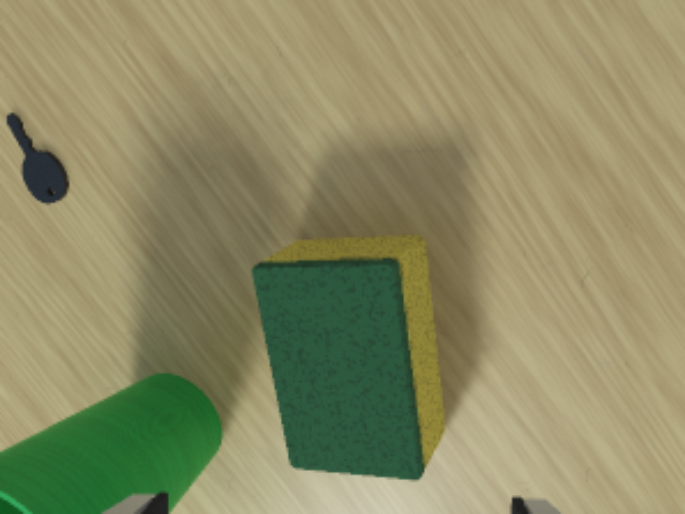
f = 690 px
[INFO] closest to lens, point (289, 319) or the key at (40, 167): point (289, 319)
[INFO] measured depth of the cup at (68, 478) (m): 0.263
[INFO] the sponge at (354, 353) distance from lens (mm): 259
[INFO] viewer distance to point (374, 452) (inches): 10.6
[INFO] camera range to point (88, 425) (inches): 11.6
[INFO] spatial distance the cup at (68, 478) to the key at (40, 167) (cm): 15.3
